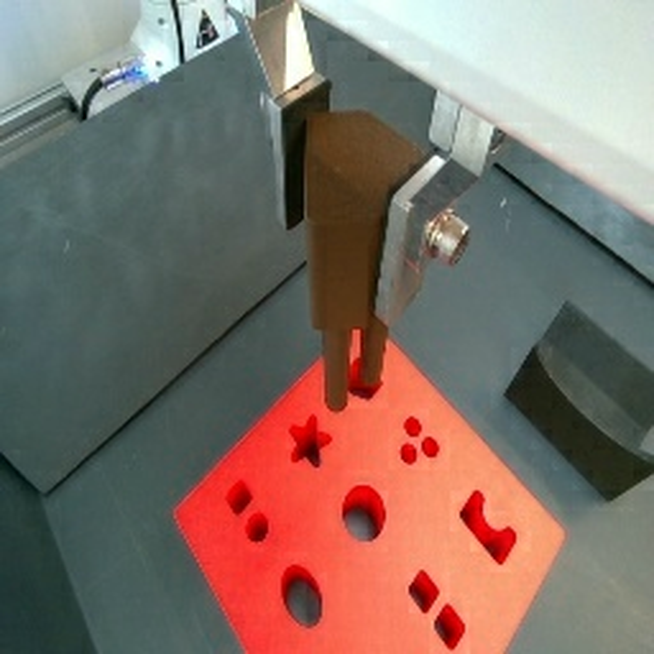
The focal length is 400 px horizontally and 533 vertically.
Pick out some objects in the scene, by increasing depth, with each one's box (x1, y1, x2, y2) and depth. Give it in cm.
- red board with holes: [176, 342, 565, 654], 33.8 cm
- black curved block: [506, 304, 654, 501], 42.3 cm

